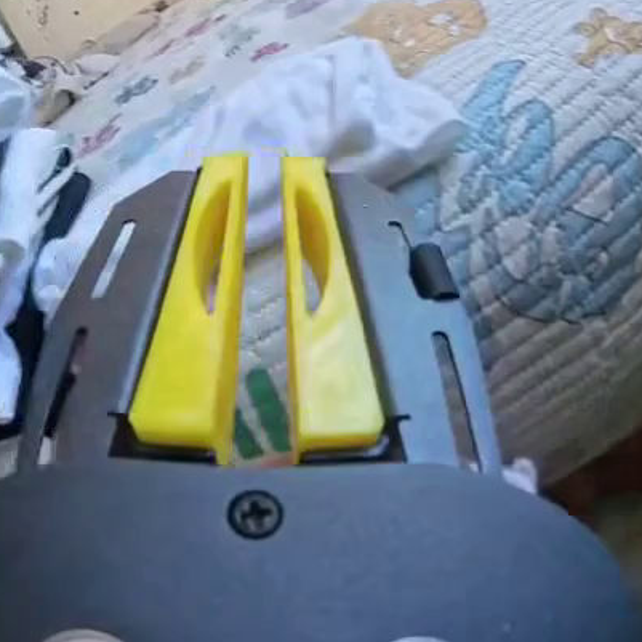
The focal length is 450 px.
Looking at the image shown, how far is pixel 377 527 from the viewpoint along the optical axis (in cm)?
5.5

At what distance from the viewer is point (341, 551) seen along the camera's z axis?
53mm

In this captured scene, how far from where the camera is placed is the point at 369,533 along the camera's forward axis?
5.5cm

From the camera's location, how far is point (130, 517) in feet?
0.171

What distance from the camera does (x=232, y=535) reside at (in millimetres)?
53

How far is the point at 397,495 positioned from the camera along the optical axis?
0.058 meters

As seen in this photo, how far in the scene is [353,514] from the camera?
5.6 centimetres

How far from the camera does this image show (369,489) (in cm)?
5.8

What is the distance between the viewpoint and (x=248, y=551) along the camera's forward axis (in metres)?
0.052
